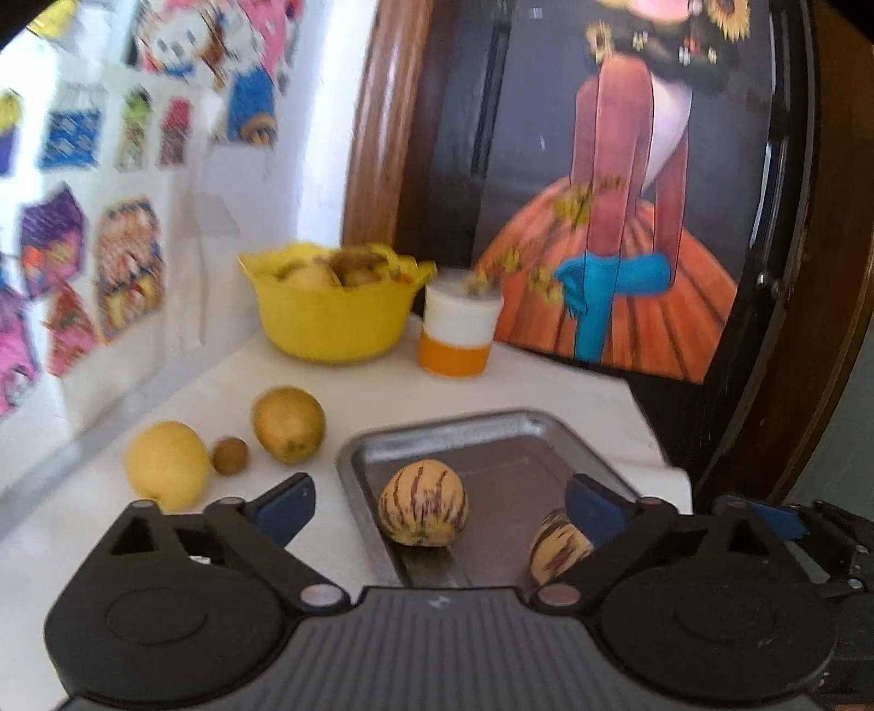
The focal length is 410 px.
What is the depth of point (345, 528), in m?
0.233
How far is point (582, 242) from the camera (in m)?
0.685
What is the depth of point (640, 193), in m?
0.630
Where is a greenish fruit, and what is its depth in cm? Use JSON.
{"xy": [288, 424], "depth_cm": 25.2}
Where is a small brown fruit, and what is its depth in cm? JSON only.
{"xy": [230, 455], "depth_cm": 24.5}
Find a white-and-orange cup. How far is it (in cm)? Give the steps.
Position in the image: (456, 334)
Edge pixels: (423, 319), (495, 328)
Size in the image = √((495 − 423)² + (328 − 319)²) = 73 px
Physical size ≈ 7.4 cm
Distance from the camera = focal length × physical size / size in the image = 410 × 7.4 / 73 = 41.6 cm
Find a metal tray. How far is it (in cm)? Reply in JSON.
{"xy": [465, 432], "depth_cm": 33.1}
